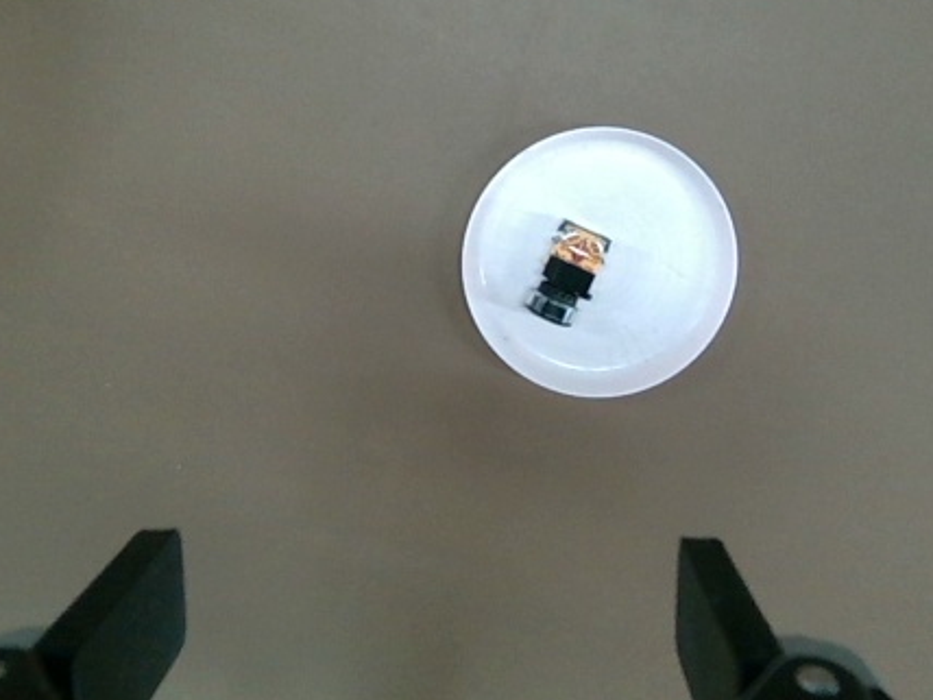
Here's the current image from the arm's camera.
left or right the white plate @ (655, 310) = right
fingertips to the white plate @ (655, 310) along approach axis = 42.0 centimeters
